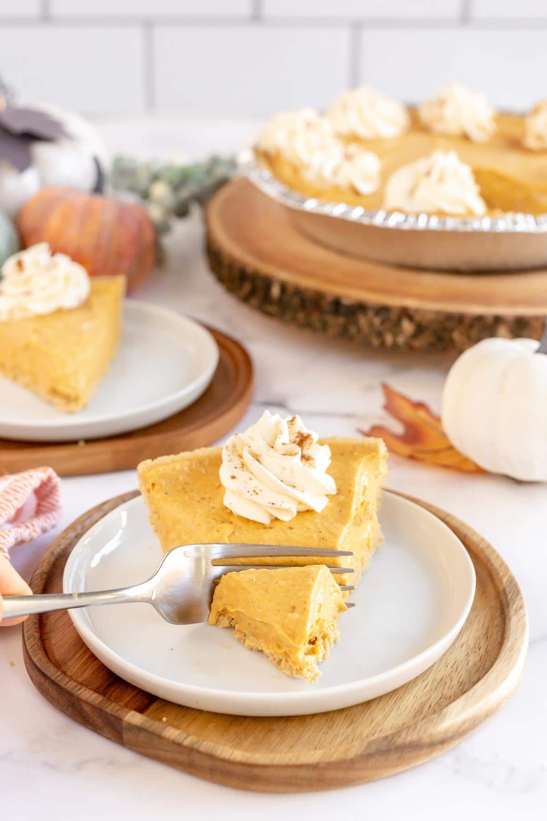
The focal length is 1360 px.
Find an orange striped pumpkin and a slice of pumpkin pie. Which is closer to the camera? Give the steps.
Orange striped pumpkin: pixel (91, 232), depth ≈ 86.1 cm
Slice of pumpkin pie: pixel (272, 492), depth ≈ 57.8 cm
Depths: 57.8 < 86.1
Answer: slice of pumpkin pie
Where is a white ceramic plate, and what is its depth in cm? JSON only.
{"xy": [247, 680], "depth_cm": 53.8}
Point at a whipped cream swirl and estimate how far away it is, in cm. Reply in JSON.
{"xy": [276, 470], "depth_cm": 58.1}
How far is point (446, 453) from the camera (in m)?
0.718
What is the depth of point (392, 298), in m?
0.783
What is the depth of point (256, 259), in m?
0.853
